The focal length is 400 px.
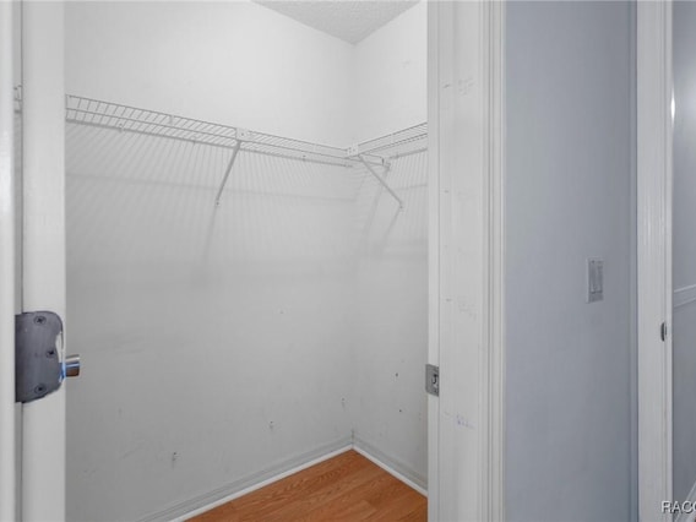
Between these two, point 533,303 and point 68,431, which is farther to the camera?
point 68,431

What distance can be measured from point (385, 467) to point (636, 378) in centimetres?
138

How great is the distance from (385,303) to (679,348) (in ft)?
4.22

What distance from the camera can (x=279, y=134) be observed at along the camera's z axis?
84.4 inches

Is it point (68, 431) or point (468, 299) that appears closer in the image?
point (468, 299)

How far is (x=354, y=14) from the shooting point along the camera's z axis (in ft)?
6.93

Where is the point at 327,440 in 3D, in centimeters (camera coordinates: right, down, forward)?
(-11, 103, 231)

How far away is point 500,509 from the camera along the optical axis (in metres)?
0.79

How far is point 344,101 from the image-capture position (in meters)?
2.39

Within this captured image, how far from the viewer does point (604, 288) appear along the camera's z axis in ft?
3.76

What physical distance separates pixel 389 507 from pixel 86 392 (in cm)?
140

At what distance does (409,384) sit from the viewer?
209 centimetres

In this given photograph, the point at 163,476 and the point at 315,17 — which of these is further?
the point at 315,17

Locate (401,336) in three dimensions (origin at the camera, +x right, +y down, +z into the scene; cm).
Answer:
(29, 40, 213)

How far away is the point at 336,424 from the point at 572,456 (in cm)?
154

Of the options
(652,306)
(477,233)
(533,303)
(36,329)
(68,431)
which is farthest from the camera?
(68,431)

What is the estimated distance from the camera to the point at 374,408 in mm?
2297

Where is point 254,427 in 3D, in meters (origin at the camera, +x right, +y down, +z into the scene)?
(-0.47, 0.84, 2.04)

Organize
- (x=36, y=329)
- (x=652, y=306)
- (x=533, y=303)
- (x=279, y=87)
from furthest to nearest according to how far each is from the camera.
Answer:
1. (x=279, y=87)
2. (x=652, y=306)
3. (x=533, y=303)
4. (x=36, y=329)

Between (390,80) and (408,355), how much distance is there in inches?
58.6

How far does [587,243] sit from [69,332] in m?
1.85

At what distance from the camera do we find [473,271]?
0.76 meters

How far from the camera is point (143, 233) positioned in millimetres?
1725
